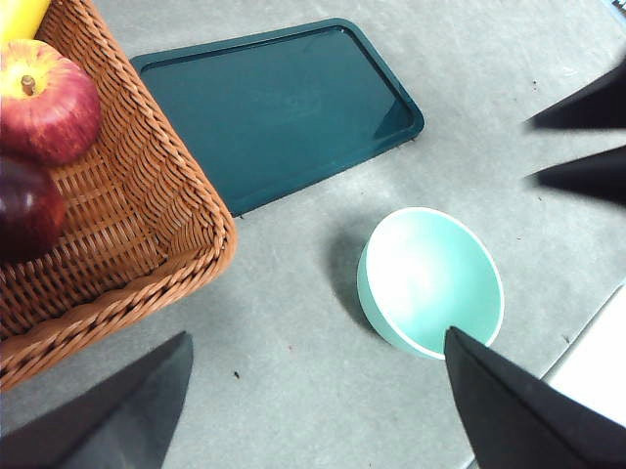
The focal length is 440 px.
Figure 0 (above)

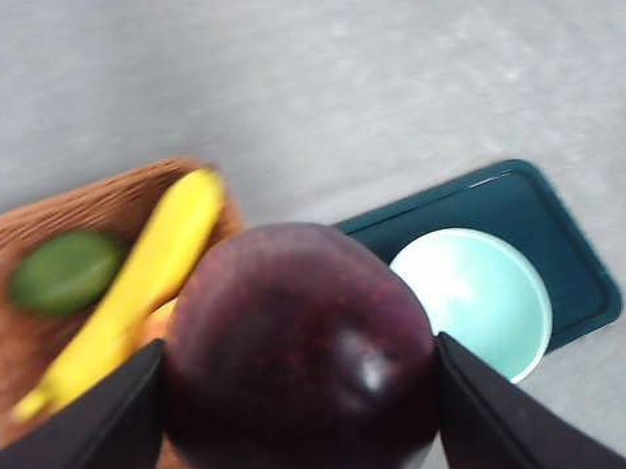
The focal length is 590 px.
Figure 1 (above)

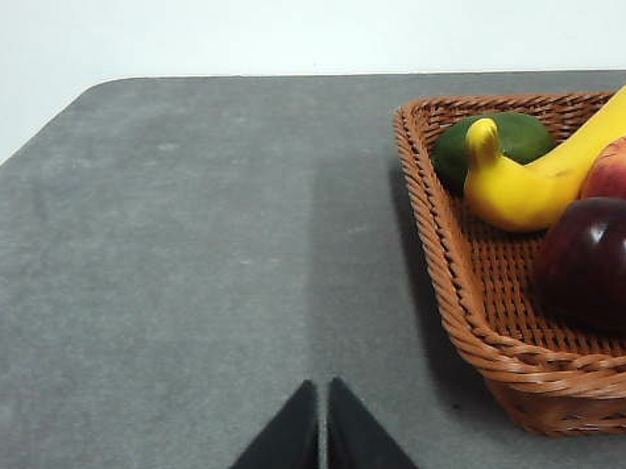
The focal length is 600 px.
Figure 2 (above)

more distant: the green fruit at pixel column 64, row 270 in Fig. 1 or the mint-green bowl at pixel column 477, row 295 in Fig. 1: The mint-green bowl.
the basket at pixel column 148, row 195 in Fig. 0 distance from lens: 31.0 cm.
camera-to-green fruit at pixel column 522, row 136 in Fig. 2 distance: 39.5 cm.
